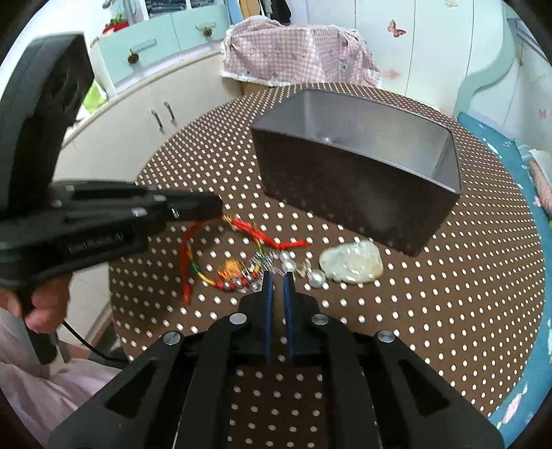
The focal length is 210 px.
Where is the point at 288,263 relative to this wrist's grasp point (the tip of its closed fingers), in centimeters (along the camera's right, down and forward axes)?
(0.8, -1.1, 1.3)

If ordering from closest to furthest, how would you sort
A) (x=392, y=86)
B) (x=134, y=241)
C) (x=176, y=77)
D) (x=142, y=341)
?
(x=134, y=241) < (x=142, y=341) < (x=176, y=77) < (x=392, y=86)

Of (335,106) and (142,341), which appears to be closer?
(142,341)

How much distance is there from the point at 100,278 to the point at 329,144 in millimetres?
1076

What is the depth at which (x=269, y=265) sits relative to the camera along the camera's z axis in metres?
0.145

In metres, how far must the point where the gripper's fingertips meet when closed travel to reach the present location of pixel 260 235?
0.041

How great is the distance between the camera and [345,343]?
0.204 ft

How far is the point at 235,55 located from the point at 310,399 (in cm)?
119.9

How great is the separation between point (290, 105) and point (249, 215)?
0.334 ft

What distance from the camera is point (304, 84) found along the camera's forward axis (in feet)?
1.214

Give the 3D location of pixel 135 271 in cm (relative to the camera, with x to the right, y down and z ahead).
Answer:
(-12.2, 4.1, 15.4)

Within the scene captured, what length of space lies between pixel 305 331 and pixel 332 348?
1.6 centimetres

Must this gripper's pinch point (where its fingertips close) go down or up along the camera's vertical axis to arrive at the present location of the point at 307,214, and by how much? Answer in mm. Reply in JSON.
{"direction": "up", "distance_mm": 45}

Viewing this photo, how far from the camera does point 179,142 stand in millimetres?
277

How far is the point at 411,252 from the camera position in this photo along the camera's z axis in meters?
0.131

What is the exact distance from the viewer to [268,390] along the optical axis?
3.76 inches

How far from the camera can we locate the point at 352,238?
0.150 meters

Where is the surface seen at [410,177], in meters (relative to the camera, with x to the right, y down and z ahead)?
(0.071, -0.025, 0.094)

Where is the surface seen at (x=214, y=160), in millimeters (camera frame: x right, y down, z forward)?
(-71, -75, 232)

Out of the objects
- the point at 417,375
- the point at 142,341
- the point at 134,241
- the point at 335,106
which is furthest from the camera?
the point at 335,106

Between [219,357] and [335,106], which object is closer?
[219,357]

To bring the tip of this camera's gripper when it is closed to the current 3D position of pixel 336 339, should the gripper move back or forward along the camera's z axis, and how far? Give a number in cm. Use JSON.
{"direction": "back", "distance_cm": 6.4}

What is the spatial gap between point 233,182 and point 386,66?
151.0cm

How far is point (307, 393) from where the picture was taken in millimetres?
92

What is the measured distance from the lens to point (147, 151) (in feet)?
2.433

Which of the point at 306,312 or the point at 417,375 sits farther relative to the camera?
the point at 306,312

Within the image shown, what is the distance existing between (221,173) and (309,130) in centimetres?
10.4
